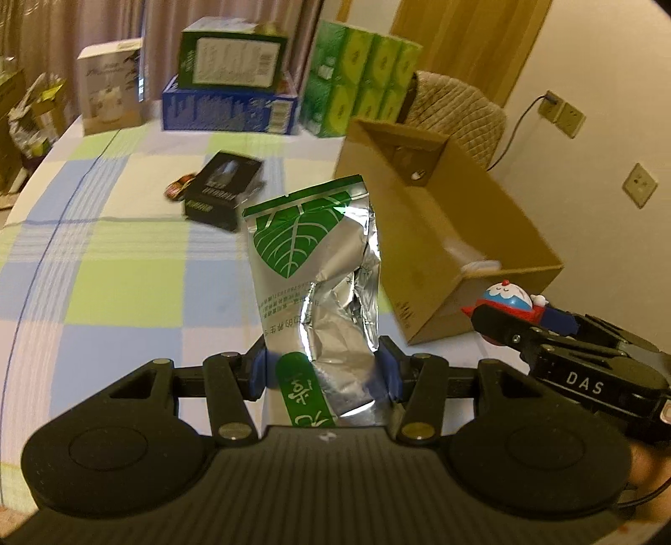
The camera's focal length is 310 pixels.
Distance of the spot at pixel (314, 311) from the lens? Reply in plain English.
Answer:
The depth of the spot at pixel (314, 311) is 13.2 cm.
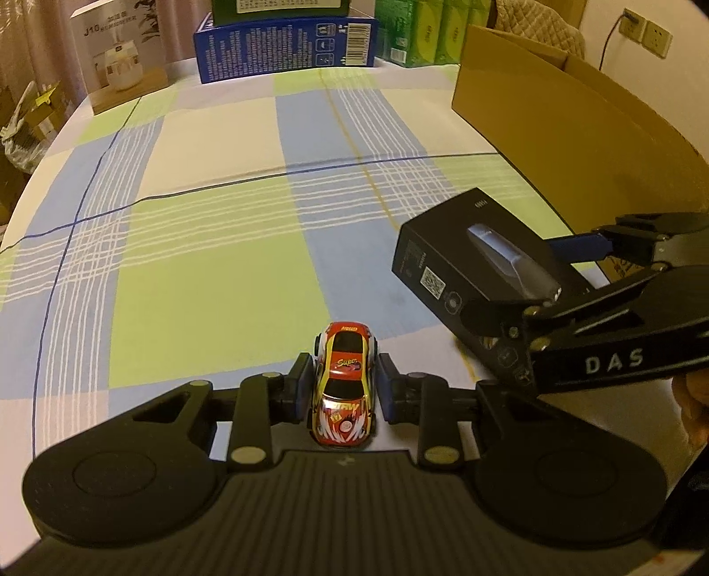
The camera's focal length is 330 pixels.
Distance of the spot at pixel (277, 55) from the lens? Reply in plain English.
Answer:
The depth of the spot at pixel (277, 55) is 40.8 cm.
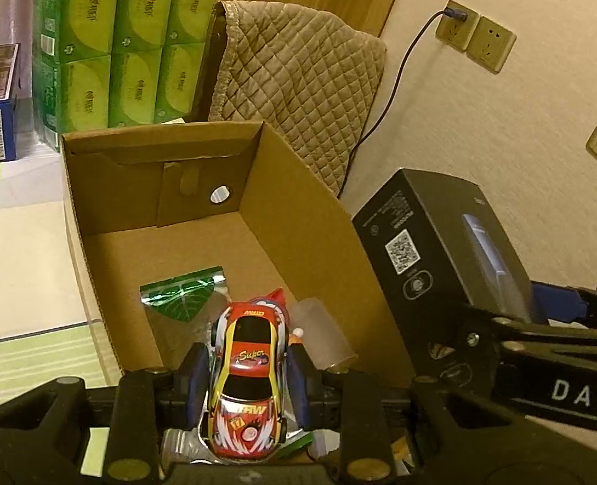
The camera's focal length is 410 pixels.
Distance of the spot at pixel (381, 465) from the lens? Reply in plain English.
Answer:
The depth of the spot at pixel (381, 465) is 6.2 cm.
